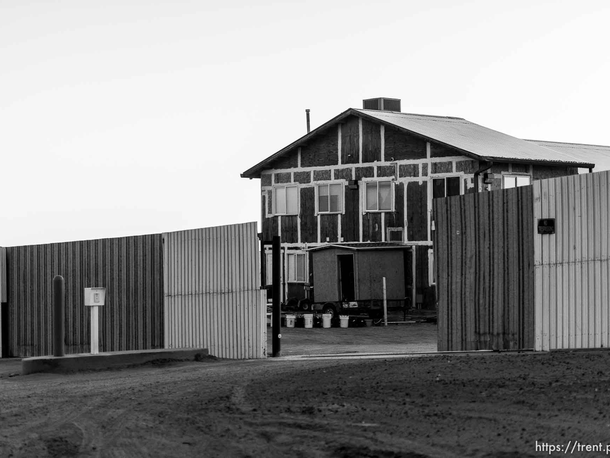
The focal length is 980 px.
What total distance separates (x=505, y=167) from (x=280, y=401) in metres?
27.0

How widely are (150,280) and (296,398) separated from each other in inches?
368

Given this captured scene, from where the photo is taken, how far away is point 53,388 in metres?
13.3

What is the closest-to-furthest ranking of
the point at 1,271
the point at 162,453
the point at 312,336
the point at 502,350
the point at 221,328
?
the point at 162,453 → the point at 502,350 → the point at 221,328 → the point at 1,271 → the point at 312,336

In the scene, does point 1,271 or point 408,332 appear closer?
point 1,271

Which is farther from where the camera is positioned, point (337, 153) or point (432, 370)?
point (337, 153)

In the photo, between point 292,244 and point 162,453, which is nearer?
point 162,453

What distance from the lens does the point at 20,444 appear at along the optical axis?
9011mm

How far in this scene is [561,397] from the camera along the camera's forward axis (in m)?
9.55

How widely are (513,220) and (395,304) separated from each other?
22247mm

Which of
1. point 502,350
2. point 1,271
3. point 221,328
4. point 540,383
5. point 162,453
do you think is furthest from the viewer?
point 1,271

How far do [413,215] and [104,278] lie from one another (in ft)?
62.2

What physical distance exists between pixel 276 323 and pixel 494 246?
14.8 feet

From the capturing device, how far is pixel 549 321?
46.7 feet

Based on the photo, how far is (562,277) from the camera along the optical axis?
552 inches

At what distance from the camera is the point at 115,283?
2009cm

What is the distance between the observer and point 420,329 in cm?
3239

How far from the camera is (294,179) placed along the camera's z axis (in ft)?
132

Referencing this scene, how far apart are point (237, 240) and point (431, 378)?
7219 mm

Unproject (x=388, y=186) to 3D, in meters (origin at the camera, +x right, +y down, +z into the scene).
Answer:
(3.23, -1.66, 38.08)

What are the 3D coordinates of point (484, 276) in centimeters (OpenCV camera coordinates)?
(280, 75, 1537)

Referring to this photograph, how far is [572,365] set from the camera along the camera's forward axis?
1141 centimetres

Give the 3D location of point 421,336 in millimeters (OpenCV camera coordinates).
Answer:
(3450, 3175, 29016)
